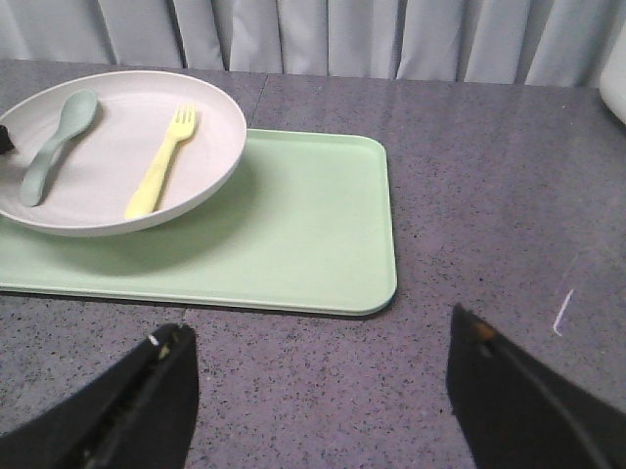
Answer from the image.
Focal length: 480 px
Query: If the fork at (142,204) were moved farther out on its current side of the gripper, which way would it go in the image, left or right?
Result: Left.
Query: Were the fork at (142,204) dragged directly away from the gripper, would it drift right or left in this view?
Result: Left.
